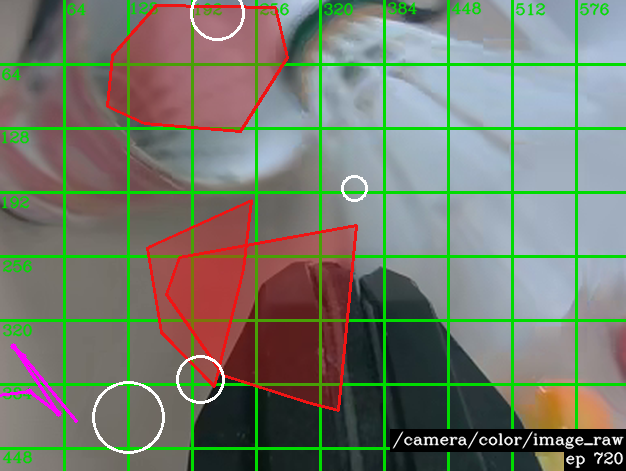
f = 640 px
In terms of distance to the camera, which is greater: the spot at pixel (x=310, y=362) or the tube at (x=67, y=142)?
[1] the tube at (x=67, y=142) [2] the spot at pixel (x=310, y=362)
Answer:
[1]
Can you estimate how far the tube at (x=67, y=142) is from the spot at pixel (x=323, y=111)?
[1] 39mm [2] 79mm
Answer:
[2]
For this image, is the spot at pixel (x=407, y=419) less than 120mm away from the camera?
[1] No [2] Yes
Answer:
[2]
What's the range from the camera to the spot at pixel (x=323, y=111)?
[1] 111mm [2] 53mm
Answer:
[1]
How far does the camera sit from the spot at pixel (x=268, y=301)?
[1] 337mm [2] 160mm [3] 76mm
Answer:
[3]
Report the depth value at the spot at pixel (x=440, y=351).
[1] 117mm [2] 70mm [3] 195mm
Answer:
[2]
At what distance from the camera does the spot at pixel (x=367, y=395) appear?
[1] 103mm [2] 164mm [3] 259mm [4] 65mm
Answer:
[4]
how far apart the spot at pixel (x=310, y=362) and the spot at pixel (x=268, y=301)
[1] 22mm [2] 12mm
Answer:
[2]
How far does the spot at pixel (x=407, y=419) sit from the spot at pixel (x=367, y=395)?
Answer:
5mm.
